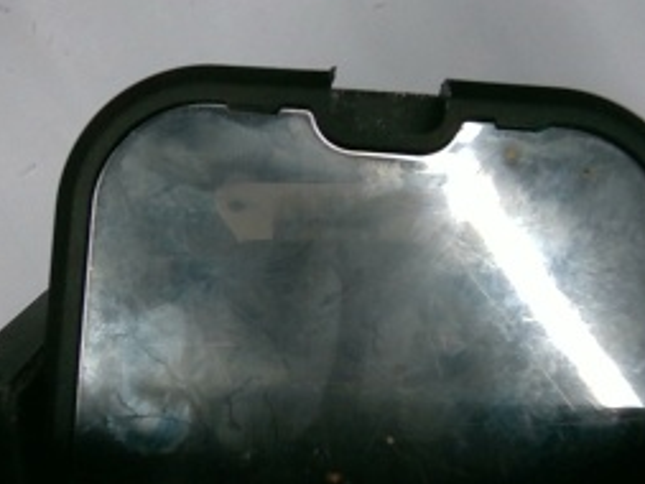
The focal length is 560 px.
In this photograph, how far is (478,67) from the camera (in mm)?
159

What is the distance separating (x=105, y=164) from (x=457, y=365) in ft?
0.17

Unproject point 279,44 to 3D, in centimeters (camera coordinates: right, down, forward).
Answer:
(-1.2, -5.5, 15.6)

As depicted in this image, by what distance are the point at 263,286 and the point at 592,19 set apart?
0.465 feet

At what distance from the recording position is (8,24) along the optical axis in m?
0.15

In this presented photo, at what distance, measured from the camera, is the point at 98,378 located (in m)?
0.07

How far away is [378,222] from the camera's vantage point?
0.07 metres

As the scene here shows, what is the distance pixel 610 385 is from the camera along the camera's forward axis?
73mm

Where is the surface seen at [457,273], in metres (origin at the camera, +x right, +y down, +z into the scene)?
(0.017, 0.004, 0.071)

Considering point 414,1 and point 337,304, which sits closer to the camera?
point 337,304

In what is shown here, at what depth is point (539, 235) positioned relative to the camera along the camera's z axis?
71 mm

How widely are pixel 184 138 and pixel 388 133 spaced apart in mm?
25

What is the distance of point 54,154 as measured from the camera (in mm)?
149

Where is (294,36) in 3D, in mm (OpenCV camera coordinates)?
(-8, -57, 156)

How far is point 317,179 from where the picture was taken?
0.07 m

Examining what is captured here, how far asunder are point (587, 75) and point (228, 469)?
14.7 centimetres

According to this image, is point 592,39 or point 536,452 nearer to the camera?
point 536,452

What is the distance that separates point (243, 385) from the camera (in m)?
0.07

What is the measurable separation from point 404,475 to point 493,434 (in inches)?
0.49

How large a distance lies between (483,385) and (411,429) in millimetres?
11

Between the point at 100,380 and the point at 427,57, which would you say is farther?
the point at 427,57
